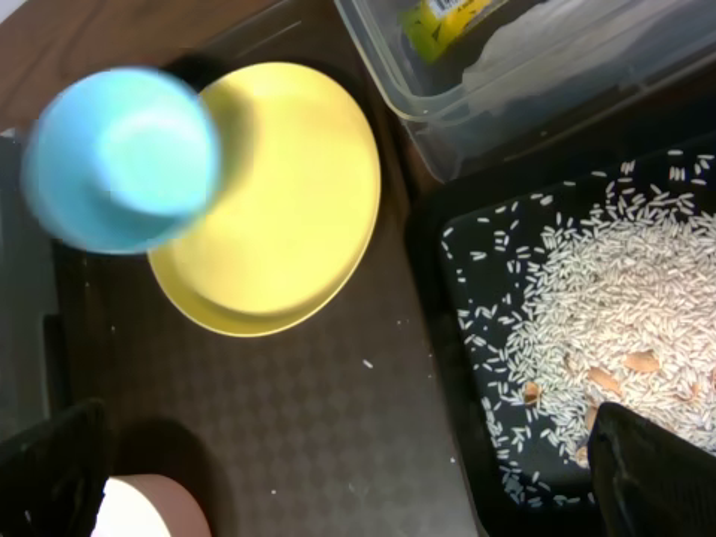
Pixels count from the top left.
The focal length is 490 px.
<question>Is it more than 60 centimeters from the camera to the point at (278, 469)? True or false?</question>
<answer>False</answer>
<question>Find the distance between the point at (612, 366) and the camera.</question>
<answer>24.8 centimeters</answer>
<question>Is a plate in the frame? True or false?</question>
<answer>True</answer>
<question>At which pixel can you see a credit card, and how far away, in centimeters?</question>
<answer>Credit card not visible</answer>
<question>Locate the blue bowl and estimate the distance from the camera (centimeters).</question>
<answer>(123, 158), 35.1 centimeters</answer>
